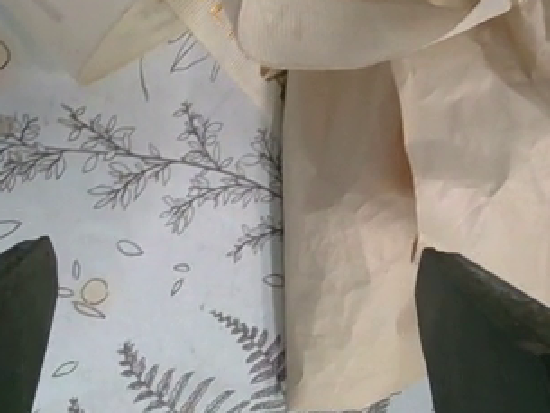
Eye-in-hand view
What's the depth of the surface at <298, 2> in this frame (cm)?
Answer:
Around 17.9 cm.
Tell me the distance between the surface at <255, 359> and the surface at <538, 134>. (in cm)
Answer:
Looks like 10.7 cm.
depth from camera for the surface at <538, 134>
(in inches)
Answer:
Close to 7.5 in.
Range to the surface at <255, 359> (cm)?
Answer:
Its depth is about 23.9 cm.
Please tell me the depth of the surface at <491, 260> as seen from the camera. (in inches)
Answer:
Close to 7.7 in.
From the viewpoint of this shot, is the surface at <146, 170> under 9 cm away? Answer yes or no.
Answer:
no
